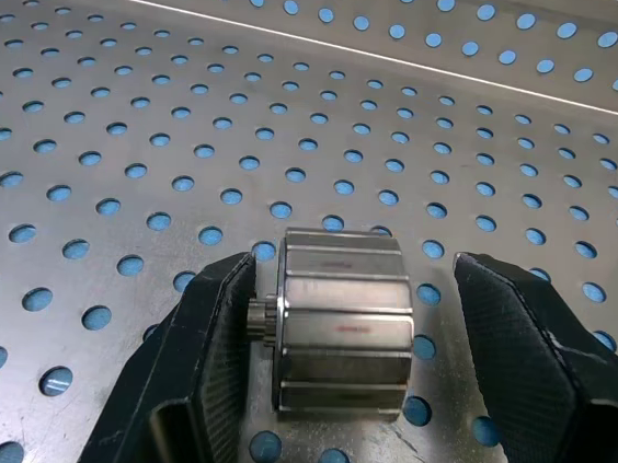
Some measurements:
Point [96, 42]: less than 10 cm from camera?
No.
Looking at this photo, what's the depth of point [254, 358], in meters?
0.101 m.
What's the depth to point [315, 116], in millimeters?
156 mm.
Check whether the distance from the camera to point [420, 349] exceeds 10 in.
No.
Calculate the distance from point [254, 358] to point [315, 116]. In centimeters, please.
9.2 cm.
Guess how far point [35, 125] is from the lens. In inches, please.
5.4 in.
